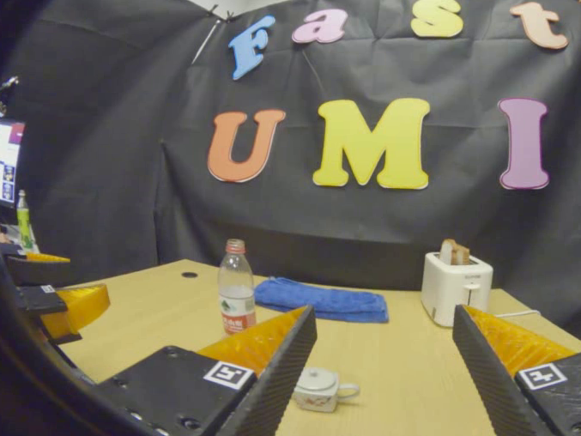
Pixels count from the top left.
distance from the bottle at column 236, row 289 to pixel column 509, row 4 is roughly 134.9 cm
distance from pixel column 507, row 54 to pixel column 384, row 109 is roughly 48.8 cm
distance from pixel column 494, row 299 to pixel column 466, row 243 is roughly 21.7 cm
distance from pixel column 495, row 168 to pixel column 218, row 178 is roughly 92.6 cm
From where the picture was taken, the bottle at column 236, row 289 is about 42.2 cm away.
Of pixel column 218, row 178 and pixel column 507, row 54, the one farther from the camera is pixel column 218, row 178.
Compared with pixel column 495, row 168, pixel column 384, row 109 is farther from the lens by 17.2 cm.
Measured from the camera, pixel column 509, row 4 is 47.1 cm away.
